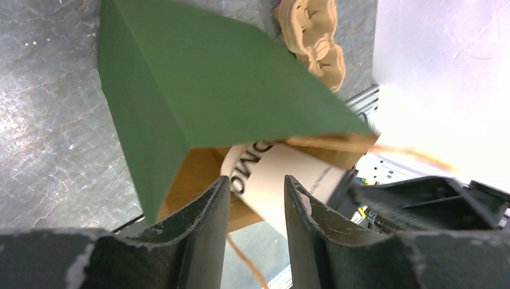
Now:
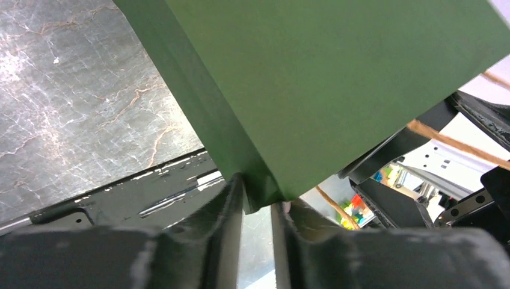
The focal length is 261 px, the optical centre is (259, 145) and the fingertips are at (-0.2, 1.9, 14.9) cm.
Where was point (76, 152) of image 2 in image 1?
[90, 208]
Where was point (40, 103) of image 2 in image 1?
[62, 178]
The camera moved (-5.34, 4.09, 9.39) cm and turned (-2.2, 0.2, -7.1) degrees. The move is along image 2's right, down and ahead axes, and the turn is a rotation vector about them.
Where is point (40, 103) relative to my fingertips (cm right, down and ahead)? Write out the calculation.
In image 1: (62, 178)
Lens distortion: small
Corrected for the turn = (62, 178) rotated by (2.2, -0.2, 7.1) degrees = (59, 143)
Shift in y = 143 - 103 = 40 px
Pixels from centre = 143 - 145 = -2 px
Depth = (focal length · move down - pixels from centre · move ahead) / shift = (261 · 4.09 - (-2) · 9.39) / 40 = (1067.49 - (-18.78)) / 40 = 1086.27 / 40 = 27.2 cm
Right of the camera ≈ -23.1 cm
Down from the camera ≈ -4.4 cm
Offset = (right, down, depth) - fingertips = (-23.1, -4.4, 27.2) - (-0.2, 1.9, 14.9) = (-22.9, -6.3, 12.3) cm
If I closed now, would that point be between the fingertips? no
